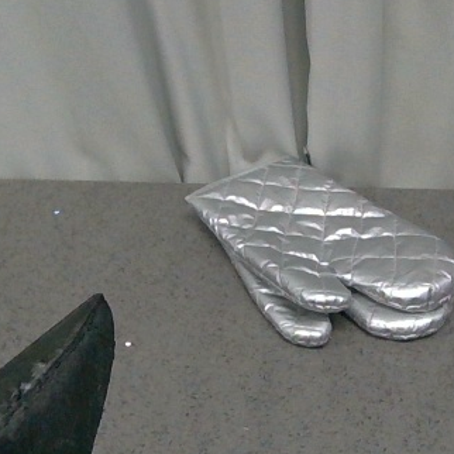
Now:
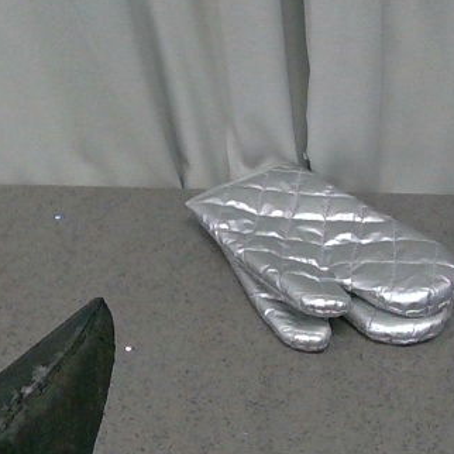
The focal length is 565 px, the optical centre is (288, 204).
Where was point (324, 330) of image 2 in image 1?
[325, 326]
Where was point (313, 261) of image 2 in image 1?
[314, 256]
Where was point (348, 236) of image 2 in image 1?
[349, 231]
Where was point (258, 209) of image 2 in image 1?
[258, 204]
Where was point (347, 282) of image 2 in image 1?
[348, 278]
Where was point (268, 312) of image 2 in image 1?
[268, 307]
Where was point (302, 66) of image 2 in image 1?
[302, 61]
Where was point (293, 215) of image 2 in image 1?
[294, 209]
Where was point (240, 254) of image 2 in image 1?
[240, 249]
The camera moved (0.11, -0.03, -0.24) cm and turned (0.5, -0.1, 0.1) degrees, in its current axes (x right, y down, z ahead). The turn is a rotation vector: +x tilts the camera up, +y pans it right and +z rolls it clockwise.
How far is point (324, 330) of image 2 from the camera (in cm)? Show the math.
Same point in image 1: (325, 326)
Lens distortion: small
Without the rotation = (325, 326) rotated by (-0.5, 0.1, -0.1) degrees = (326, 331)
Disparity in x = 326 − 324 = 2 px, too small to triangulate
Depth by eye ≈ 47.0 cm
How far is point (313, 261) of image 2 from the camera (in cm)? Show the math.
Same point in image 1: (314, 256)
Lens distortion: small
Without the rotation = (314, 256) rotated by (-0.5, 0.1, -0.1) degrees = (315, 261)
Disparity in x = 315 − 313 = 2 px, too small to triangulate
Depth by eye ≈ 52.1 cm
